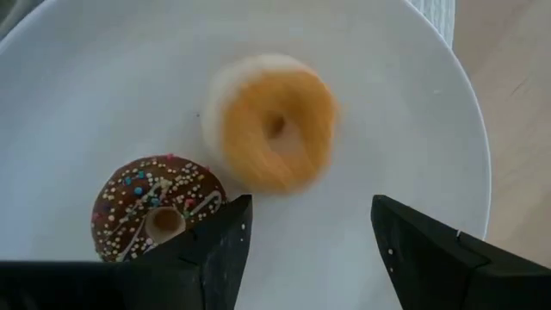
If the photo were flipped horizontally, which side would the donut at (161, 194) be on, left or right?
right
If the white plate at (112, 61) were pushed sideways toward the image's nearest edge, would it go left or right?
left
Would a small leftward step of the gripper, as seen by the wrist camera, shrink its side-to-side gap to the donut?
yes
